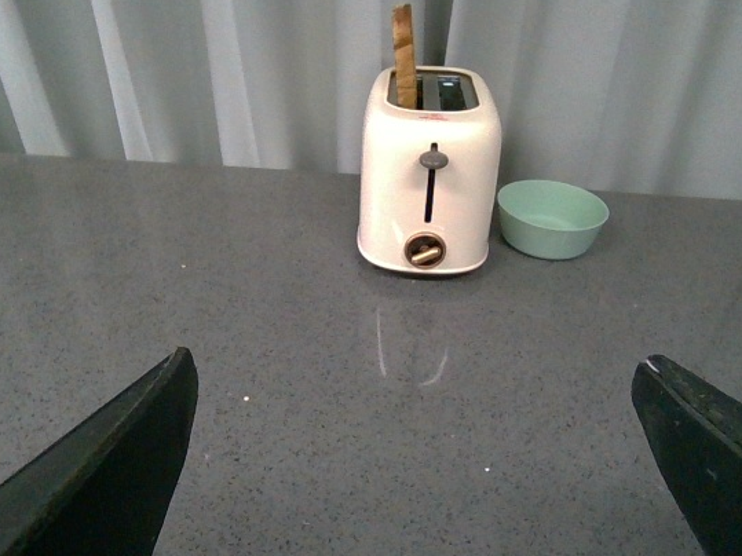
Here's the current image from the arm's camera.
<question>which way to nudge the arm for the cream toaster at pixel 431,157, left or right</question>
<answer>right</answer>
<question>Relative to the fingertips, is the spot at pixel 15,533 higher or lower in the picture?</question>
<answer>lower</answer>
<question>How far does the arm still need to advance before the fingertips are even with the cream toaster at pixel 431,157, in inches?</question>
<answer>14.3 inches</answer>
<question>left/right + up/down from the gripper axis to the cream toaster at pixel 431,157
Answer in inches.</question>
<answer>right: 2.0 inches; down: 3.5 inches</answer>
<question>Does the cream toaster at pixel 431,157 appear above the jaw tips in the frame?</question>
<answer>yes</answer>
